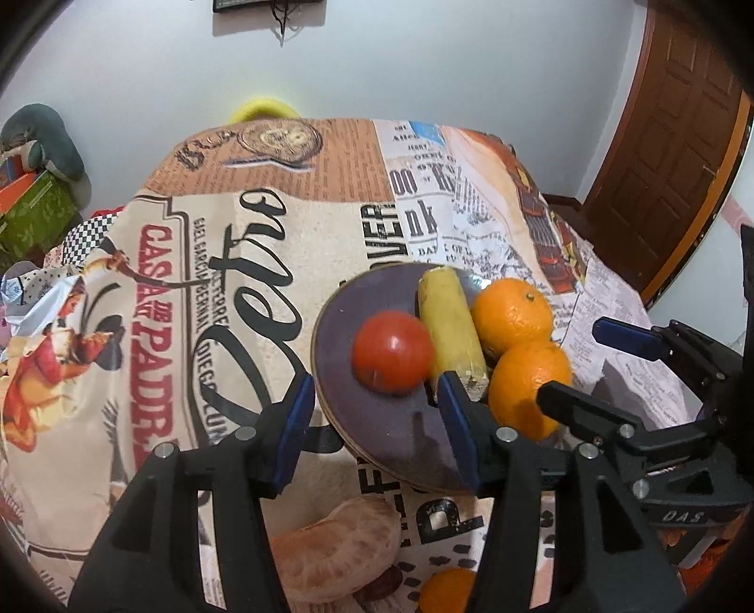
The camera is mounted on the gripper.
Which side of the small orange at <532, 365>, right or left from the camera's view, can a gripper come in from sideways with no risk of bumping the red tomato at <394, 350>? right
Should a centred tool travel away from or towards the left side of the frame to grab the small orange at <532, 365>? away from
